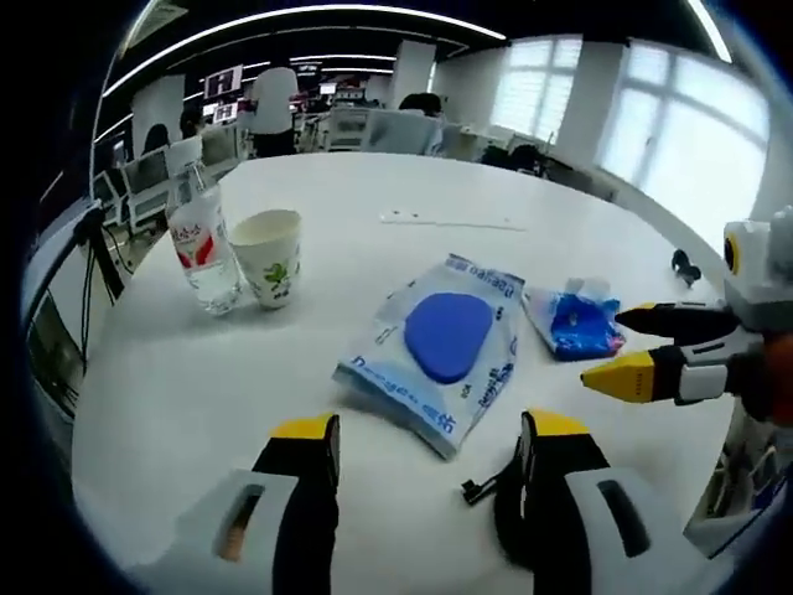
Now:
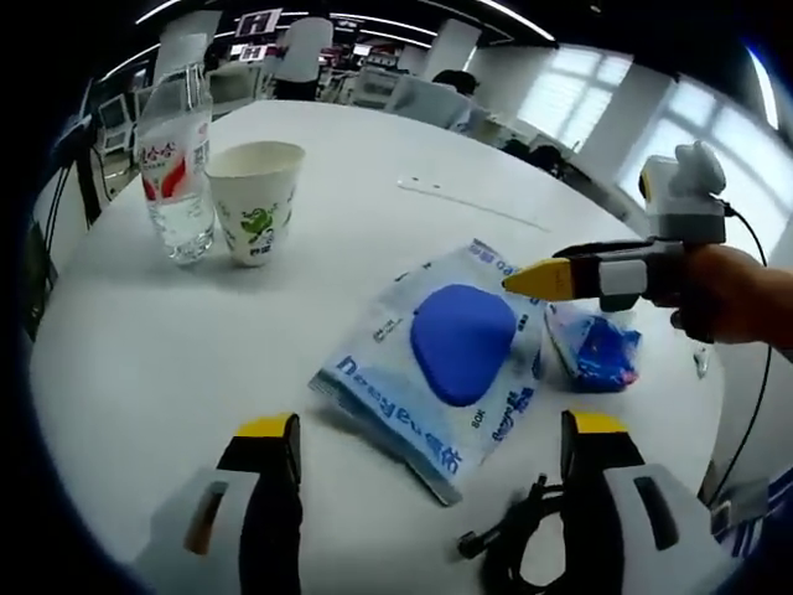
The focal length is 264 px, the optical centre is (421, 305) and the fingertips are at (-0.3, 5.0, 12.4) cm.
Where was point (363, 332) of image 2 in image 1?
[367, 339]
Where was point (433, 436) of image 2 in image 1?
[429, 407]
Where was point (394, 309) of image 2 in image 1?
[388, 320]
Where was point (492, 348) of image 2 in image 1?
[473, 337]
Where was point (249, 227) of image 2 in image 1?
[271, 278]
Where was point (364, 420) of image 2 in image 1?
[375, 399]
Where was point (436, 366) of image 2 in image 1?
[427, 356]
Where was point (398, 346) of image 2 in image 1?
[395, 346]
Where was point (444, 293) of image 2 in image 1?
[428, 301]
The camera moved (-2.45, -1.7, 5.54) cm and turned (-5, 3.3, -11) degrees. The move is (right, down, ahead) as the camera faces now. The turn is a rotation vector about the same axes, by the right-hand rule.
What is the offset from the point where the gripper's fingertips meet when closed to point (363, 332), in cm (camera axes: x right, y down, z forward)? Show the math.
Same point in image 1: (367, 339)
Lens distortion: small
With the camera's turn undone = (367, 339) rotated by (5, -3.3, 11) degrees = (348, 304)
Shift in y = 304 - 332 = -28 px
Pixels from centre = 304 - 305 = -1 px
Depth = (focal length * move down - pixels from centre * move ahead) / shift = (264 * (-1.7) - (-1) * 5.54) / (-28) = (-448.8 - (-5.54)) / (-28) = -443.26 / (-28) = 15.8 cm
Right of the camera = (x - centre x) * depth / focal length = (363 - 421) * 15.8 / 264 = -3.5 cm
Down from the camera = (y - centre y) * depth / focal length = (332 - 305) * 15.8 / 264 = 1.6 cm
Offset = (right, down, depth) - fingertips = (-3.5, 1.6, 15.8) - (-0.3, 5.0, 12.4) = (-3.2, -3.4, 3.4) cm
If I closed now, would that point be between the fingertips? no
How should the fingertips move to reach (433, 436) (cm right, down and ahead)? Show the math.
Same point in image 1: (429, 407)
Lens distortion: too large to triangulate
Depth ≈ 13.6 cm
Right of the camera ≈ 0.6 cm
Down from the camera ≈ 7.4 cm
Offset = (right, down, depth) - fingertips = (0.6, 7.4, 13.6) - (-0.3, 5.0, 12.4) = (0.9, 2.4, 1.2) cm
If I closed now, would that point be between the fingertips? no
